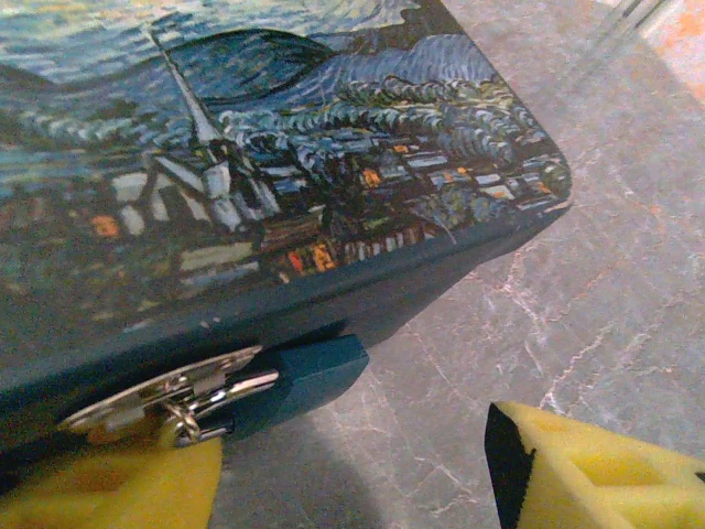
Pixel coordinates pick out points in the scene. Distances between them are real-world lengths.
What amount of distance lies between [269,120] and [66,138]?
3.0cm

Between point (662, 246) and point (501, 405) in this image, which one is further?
point (662, 246)

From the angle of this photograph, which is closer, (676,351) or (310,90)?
(310,90)

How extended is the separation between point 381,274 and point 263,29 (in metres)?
0.052

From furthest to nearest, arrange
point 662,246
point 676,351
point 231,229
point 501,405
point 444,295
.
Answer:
point 662,246, point 676,351, point 444,295, point 501,405, point 231,229

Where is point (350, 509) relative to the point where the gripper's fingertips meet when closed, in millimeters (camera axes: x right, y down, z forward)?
(0, 28, 18)

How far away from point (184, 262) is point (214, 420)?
1.65 inches

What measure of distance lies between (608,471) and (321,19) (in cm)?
9.9

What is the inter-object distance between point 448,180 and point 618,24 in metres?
0.496

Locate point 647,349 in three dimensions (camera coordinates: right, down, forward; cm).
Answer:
(13.3, 3.8, 19.1)

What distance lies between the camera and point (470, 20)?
11.72 inches

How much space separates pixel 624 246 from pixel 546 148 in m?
0.168

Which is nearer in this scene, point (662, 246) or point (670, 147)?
point (662, 246)

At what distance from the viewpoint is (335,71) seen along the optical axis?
0.083 m

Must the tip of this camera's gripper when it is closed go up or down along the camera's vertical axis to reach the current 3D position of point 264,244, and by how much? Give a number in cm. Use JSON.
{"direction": "up", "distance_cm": 3.8}

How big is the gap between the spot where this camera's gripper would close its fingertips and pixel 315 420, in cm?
2.9

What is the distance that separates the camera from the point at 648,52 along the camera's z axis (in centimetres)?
42.6

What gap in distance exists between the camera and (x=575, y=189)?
0.237m

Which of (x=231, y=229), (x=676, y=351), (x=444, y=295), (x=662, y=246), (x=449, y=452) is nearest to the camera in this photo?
(x=231, y=229)

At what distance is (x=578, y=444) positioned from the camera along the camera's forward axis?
7.1 centimetres

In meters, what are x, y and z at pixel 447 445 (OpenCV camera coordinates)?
(0.031, 0.055, 0.131)

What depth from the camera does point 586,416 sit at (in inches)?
6.22

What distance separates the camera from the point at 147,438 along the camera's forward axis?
7.7 centimetres

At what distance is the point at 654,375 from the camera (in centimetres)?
18.5

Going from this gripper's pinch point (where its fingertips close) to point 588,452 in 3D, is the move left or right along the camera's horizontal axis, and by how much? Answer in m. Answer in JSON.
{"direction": "right", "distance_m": 0.038}

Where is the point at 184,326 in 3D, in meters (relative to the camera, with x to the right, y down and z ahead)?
(-0.021, 0.008, 0.056)

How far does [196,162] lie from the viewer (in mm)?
67
